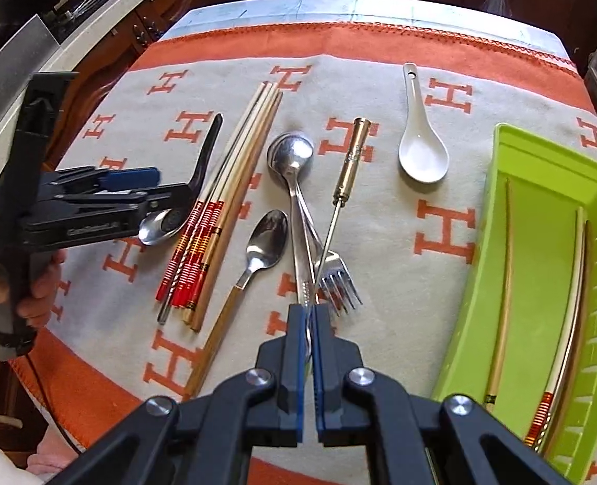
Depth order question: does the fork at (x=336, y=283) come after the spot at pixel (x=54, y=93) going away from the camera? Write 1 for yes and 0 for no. 1
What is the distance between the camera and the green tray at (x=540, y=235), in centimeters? 19.1cm
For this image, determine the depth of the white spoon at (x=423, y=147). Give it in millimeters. 242mm
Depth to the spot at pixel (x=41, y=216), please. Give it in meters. 0.144m
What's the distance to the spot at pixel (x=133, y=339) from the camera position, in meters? 0.226m
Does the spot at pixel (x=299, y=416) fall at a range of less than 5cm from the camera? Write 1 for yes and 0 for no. 0
